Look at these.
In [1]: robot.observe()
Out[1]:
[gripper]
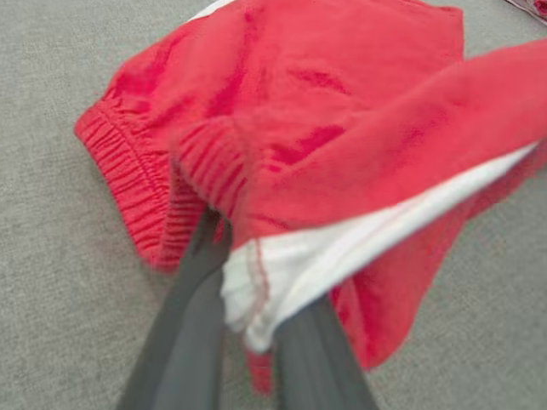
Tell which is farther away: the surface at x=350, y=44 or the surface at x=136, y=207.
surface at x=350, y=44
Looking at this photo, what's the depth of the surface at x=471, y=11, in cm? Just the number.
38.2
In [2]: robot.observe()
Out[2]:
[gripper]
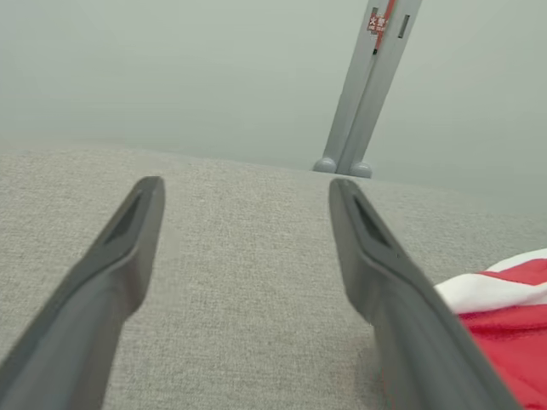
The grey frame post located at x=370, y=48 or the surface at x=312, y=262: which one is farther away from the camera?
grey frame post located at x=370, y=48
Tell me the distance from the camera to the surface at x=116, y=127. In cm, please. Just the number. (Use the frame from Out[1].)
17.1
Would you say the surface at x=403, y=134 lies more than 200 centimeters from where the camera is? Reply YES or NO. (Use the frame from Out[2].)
NO.
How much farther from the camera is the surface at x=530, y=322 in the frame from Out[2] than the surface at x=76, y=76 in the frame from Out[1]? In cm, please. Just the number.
7.8
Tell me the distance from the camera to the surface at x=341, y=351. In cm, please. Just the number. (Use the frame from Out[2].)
25.0
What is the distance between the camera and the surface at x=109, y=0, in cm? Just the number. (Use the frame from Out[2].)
57.1
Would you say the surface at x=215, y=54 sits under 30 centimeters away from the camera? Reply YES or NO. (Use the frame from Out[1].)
YES.
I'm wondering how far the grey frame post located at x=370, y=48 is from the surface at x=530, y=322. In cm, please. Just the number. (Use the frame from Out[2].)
48.4
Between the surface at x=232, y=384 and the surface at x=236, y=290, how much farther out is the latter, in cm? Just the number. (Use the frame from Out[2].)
5.0
